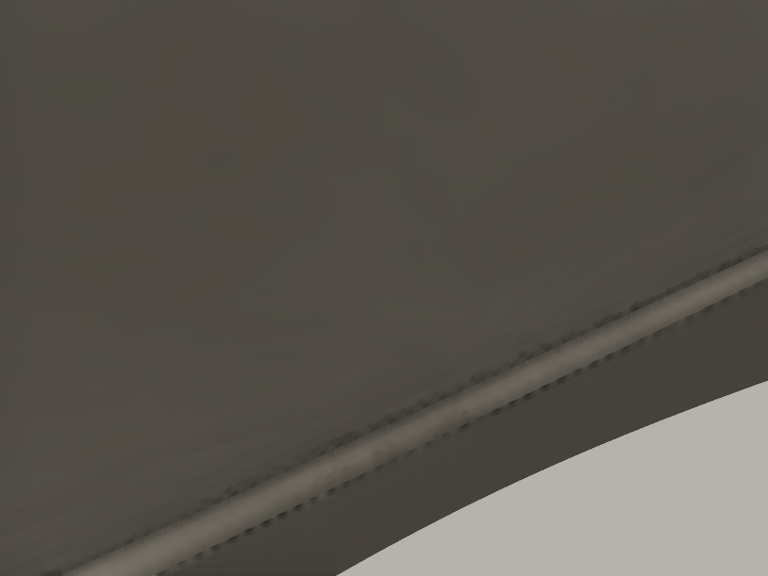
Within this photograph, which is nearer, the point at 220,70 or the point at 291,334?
the point at 220,70

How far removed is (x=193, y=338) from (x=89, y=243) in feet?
0.29

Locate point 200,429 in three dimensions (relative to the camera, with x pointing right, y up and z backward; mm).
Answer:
(-177, -136, -350)

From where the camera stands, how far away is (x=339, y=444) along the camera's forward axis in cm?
108.5

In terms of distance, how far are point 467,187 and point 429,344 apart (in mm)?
289

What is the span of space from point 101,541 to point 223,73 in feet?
3.34

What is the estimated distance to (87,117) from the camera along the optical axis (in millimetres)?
87

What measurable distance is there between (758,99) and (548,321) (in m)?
0.50

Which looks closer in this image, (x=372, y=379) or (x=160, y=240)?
(x=160, y=240)

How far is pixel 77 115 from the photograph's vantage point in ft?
0.28

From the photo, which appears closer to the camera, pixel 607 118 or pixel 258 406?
pixel 607 118

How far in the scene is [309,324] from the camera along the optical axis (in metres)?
0.24

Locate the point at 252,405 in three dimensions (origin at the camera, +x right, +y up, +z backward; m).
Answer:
(-0.128, -0.114, -0.354)

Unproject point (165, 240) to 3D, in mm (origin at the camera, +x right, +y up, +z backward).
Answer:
(-78, 17, -130)

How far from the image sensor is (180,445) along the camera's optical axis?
14.55 inches

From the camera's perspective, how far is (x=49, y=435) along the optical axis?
0.23 m

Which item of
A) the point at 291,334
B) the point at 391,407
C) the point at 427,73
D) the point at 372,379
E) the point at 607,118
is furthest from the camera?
the point at 391,407

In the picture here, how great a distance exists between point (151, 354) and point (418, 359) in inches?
13.86

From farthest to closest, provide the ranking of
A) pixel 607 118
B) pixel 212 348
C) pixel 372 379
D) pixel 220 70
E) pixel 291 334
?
pixel 372 379 → pixel 291 334 → pixel 212 348 → pixel 607 118 → pixel 220 70

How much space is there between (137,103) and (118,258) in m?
0.06

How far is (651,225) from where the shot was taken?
0.40 m

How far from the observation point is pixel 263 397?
13.63 inches

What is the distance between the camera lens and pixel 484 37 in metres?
0.11
